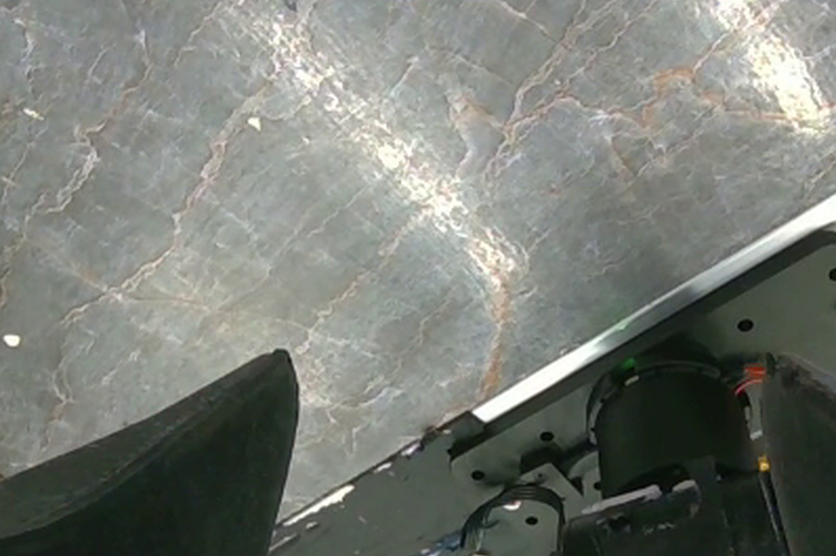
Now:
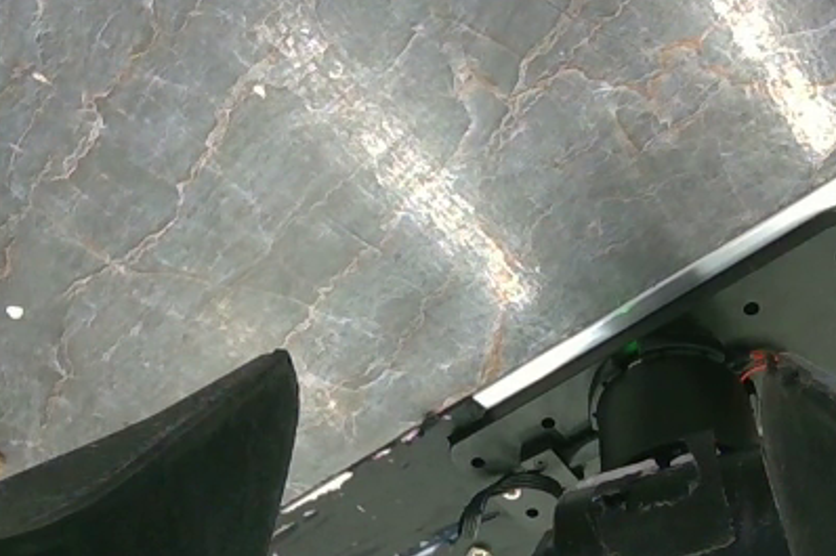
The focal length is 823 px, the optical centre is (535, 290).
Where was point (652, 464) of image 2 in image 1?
[655, 490]
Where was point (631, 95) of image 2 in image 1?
[626, 122]
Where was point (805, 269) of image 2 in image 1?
[798, 287]
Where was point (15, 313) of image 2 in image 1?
[12, 341]
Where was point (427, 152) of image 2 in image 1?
[423, 180]
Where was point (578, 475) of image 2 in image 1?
[577, 486]
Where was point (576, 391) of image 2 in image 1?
[574, 406]
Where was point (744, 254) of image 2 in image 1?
[737, 273]
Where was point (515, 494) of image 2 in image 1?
[515, 505]
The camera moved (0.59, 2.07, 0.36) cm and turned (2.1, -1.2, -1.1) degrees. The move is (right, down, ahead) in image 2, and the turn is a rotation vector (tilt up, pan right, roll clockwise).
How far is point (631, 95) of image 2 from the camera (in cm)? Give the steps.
In image 1: (626, 122)
Lens distortion: small
Without the rotation = (626, 122) rotated by (-2.1, 1.2, 1.1) degrees = (646, 155)
Parallax in y = 155 - 95 = 60 px
Pixels from centre = 155 - 290 = -135 px
Depth = (focal length * move down - pixels from centre * move ahead) / parallax = (823 * 2.07 - (-135) * 0.36) / 60 = (1703.61 - (-48.6)) / 60 = 1752.21 / 60 = 29.2 cm
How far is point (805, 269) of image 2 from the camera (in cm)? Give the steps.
In image 1: (798, 287)
Lens distortion: small
Without the rotation = (798, 287) rotated by (-2.1, 1.2, 1.1) degrees = (817, 323)
Parallax in y = 323 - 269 = 54 px
Pixels from centre = 323 - 290 = 33 px
Depth = (focal length * move down - pixels from centre * move ahead) / parallax = (823 * 2.07 - 33 * 0.36) / 54 = (1703.61 - 11.88) / 54 = 1691.73 / 54 = 31.3 cm
